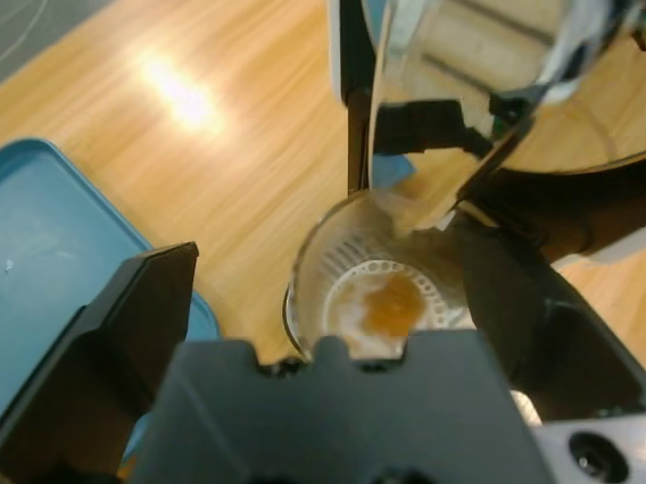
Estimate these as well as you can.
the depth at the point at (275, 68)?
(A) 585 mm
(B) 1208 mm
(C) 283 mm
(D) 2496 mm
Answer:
(C)
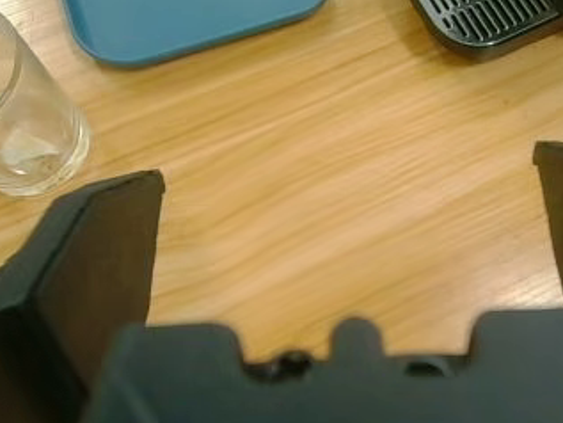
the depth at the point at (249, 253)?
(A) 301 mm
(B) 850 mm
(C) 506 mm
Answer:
(A)
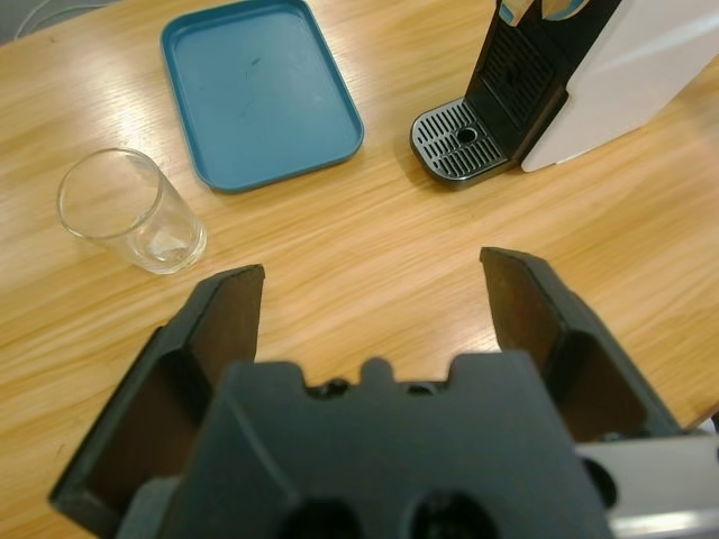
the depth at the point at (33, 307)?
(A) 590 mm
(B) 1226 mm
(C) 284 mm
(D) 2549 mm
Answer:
(C)
